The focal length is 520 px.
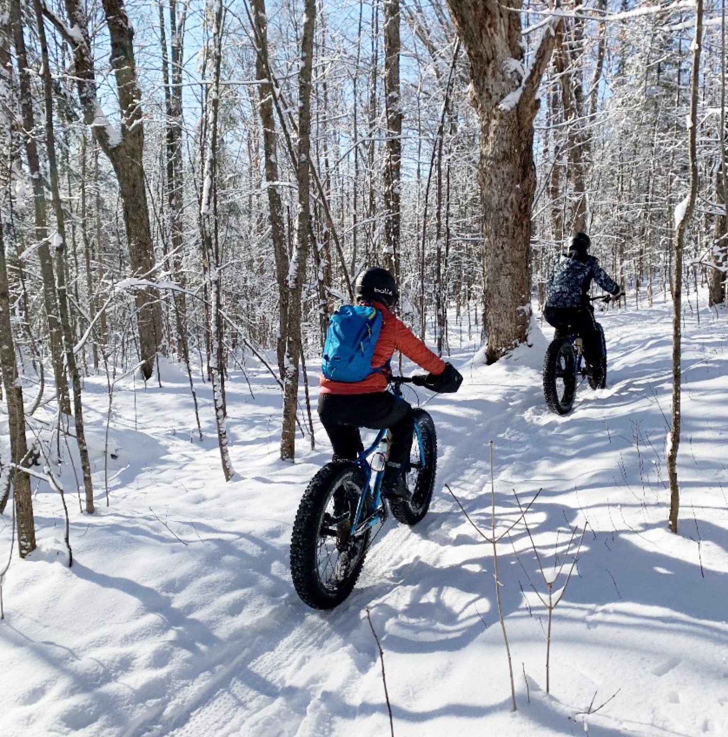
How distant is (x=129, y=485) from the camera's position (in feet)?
21.9

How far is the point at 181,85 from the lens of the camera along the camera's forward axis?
16.3ft

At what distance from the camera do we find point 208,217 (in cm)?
540

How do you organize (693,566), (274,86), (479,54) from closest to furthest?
(693,566) < (274,86) < (479,54)

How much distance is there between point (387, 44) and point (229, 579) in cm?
1016

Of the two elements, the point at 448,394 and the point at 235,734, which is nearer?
the point at 235,734

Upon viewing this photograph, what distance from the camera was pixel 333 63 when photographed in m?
8.93

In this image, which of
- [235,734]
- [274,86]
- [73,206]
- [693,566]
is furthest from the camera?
[73,206]

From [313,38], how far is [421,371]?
20.0ft

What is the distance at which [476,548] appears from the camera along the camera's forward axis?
362cm

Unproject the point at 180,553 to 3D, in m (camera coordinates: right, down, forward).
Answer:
(-1.27, 1.28, 3.61)

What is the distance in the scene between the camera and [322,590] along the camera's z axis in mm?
3029

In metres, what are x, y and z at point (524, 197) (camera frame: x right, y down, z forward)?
(2.45, -2.61, 7.94)

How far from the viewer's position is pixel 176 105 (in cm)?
972

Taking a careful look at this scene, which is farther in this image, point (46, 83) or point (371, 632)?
point (46, 83)

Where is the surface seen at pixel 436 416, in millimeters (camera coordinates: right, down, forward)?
(928, 614, 6660)

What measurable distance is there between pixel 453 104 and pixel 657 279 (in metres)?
30.6

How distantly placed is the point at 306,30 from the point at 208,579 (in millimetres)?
5020

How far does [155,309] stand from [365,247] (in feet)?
16.2

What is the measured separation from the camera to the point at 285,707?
241 cm

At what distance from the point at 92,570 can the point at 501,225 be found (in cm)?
700

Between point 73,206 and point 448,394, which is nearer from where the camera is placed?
point 448,394

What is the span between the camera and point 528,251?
816 cm
